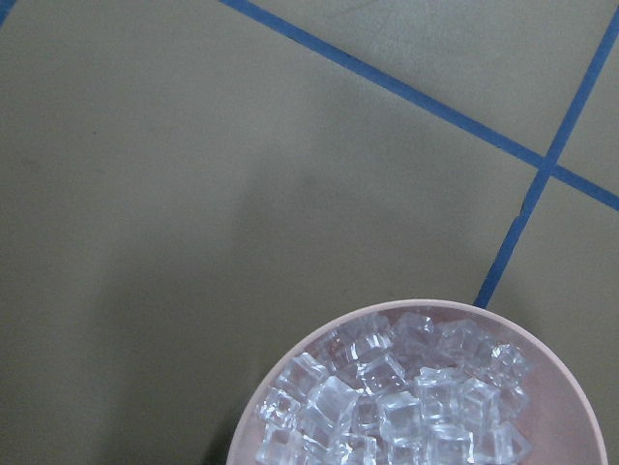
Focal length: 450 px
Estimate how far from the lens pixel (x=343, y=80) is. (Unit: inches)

Close to 13.0 in.

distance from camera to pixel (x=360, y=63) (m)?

It's 0.331 m away.

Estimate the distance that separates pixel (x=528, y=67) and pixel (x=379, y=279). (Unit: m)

0.196 m or so.

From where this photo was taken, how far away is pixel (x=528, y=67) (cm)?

Roughly 33.8 cm from the viewpoint.

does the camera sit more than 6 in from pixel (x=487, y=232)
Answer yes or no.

Yes

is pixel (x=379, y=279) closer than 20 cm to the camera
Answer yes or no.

No

